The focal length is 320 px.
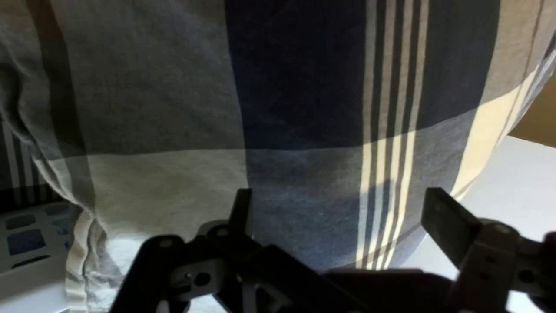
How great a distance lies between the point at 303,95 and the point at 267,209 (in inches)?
2.43

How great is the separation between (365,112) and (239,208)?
0.078 m

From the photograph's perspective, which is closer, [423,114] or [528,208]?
[423,114]

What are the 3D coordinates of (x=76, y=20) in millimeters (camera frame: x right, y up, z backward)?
(-78, 53, -122)

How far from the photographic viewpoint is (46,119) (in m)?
0.125

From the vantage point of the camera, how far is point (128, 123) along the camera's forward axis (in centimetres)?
13.5

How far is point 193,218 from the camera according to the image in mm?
154

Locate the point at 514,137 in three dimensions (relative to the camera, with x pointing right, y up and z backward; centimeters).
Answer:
(74.0, 6.8, -101.0)

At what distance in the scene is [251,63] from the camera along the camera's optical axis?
13.6 centimetres

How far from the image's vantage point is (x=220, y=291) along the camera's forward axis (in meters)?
0.115

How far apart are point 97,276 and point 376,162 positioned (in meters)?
0.152

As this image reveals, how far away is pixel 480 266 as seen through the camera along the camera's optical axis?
0.089m

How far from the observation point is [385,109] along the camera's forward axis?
164mm

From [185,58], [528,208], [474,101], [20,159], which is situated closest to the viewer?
[185,58]

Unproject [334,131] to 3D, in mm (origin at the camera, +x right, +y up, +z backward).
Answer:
(27, 14, -156)

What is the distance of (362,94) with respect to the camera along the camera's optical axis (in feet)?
0.505

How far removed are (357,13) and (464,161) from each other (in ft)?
0.495

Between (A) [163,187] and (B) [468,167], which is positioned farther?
(B) [468,167]

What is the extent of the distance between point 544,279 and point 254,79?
132 mm

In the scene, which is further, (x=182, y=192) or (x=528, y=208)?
(x=528, y=208)

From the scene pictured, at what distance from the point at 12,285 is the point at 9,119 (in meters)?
0.084

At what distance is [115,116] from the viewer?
13.3 cm

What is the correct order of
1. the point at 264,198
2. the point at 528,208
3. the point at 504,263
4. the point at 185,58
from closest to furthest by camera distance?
the point at 504,263 < the point at 185,58 < the point at 264,198 < the point at 528,208
